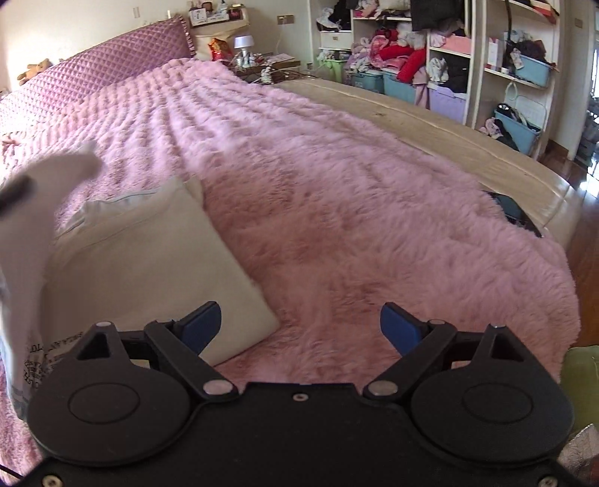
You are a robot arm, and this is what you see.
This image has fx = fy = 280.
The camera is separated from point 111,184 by forty-four centimetres.
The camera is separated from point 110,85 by one hundred thirty-three centimetres.
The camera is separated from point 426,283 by twenty centimetres.
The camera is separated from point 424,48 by one hundred forty-five centimetres.
